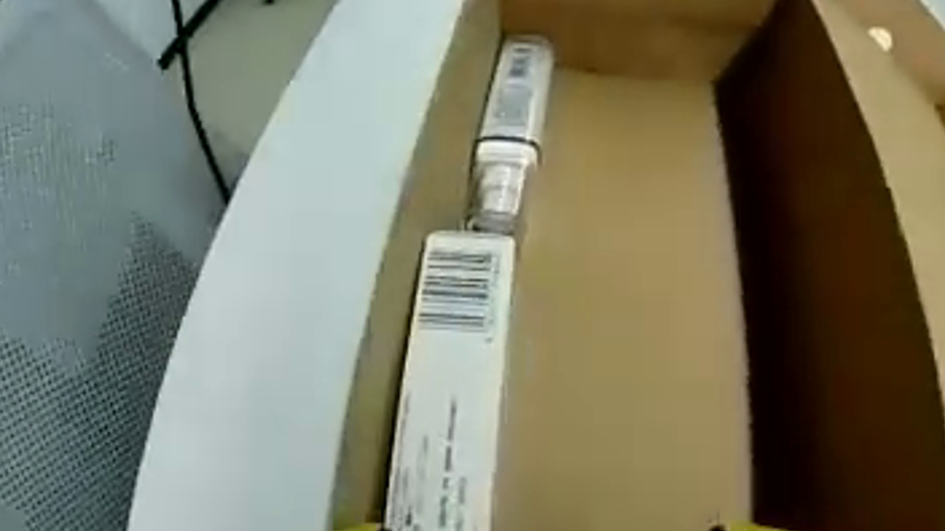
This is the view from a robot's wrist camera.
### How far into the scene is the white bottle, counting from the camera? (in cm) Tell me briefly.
Somewhere near 23.8 cm.

